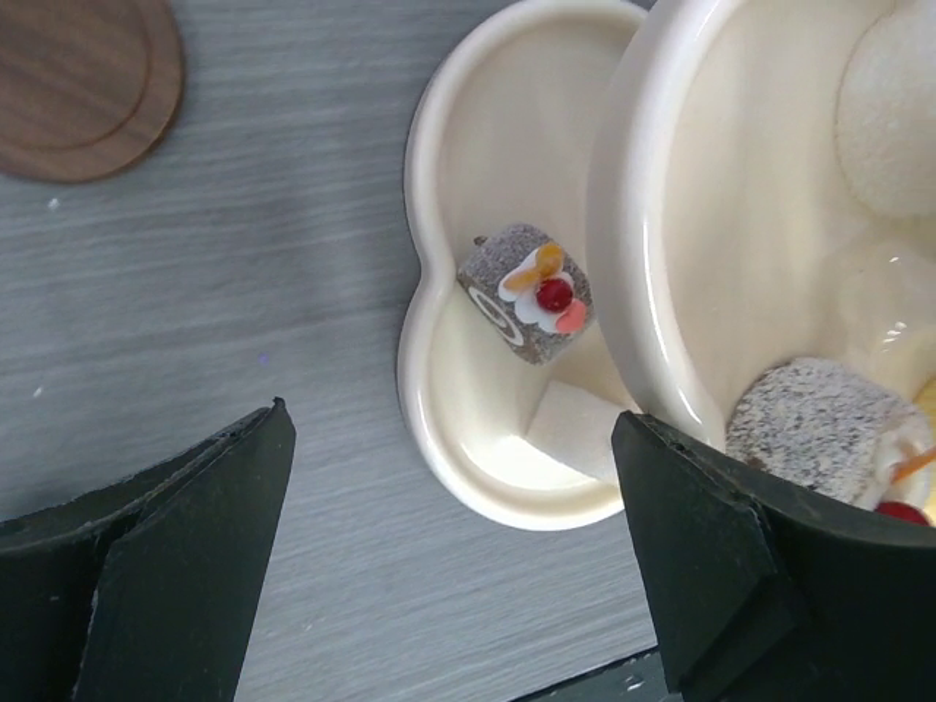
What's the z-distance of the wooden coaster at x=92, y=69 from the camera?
199 mm
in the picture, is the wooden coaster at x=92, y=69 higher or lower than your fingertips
Higher
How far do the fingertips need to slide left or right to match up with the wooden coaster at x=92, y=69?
Left: 128 mm
